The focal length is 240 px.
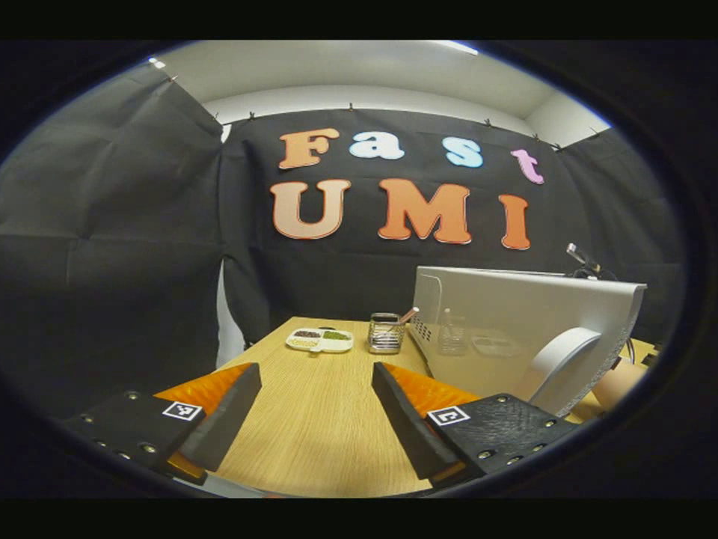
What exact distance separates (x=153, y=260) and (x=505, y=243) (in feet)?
4.445

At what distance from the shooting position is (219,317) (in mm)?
954

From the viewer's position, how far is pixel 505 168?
36.89 inches

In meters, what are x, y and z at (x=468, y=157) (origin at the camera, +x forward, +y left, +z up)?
(0.946, -0.550, 0.595)

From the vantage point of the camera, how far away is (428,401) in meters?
0.097

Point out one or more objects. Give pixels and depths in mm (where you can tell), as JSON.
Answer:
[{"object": "wooden table", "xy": [315, 434], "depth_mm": 222}, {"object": "small divided dish", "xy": [319, 340], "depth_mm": 561}, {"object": "metal wire holder", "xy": [385, 333]}]

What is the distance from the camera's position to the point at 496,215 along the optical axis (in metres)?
0.910

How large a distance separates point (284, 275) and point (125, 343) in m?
0.686

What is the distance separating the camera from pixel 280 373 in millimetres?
377

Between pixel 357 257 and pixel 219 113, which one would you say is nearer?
pixel 357 257

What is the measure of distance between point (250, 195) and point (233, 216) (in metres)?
0.141

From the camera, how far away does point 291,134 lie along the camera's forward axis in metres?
0.979

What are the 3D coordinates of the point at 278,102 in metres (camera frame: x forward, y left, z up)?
(1.134, 0.451, 1.242)

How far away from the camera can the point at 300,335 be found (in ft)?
1.901

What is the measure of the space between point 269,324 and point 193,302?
1.251 feet

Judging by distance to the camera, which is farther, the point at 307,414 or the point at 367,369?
the point at 367,369

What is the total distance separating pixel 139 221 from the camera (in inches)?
19.64
